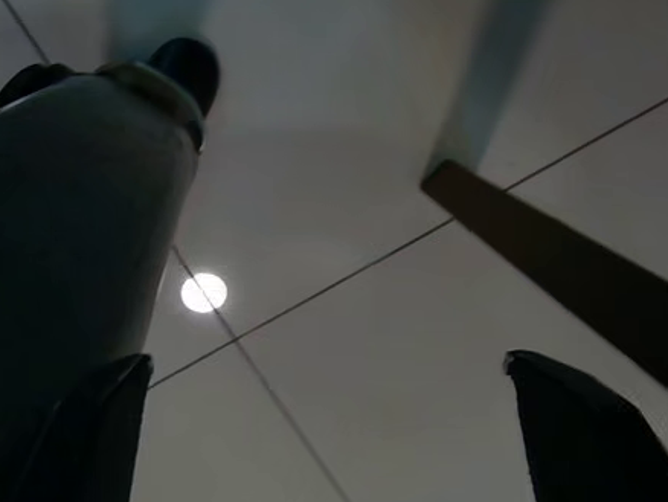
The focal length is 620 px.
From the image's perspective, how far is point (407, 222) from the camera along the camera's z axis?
65.3 cm

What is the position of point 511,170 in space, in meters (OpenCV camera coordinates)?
(0.179, -0.082, 0.648)

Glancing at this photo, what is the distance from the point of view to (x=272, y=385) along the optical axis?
2.273ft

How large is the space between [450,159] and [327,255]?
0.16 metres

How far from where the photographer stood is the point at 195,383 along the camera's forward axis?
67.8cm

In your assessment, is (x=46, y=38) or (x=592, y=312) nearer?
(x=592, y=312)

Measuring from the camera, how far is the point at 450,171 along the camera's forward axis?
2.015 ft

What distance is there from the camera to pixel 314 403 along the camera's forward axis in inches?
27.87

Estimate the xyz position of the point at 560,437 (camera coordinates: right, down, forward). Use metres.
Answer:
(0.035, 0.029, 0.098)

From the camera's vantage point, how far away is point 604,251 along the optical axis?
0.38 meters

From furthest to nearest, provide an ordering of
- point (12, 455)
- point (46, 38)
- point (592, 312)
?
point (46, 38)
point (592, 312)
point (12, 455)

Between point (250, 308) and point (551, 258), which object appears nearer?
point (551, 258)

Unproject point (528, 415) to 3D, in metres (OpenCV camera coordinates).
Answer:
(0.034, 0.029, 0.111)

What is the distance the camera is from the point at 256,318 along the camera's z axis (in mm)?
664

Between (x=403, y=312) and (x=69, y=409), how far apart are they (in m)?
0.62

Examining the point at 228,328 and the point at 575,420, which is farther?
the point at 228,328

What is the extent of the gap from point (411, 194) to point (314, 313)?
0.16m

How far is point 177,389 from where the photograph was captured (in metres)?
0.68

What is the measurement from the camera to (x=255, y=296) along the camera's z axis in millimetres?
657

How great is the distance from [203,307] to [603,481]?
595mm

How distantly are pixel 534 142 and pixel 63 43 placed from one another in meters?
0.46

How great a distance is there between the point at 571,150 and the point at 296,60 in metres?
0.29

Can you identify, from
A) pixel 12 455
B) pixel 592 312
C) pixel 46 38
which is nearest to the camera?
pixel 12 455
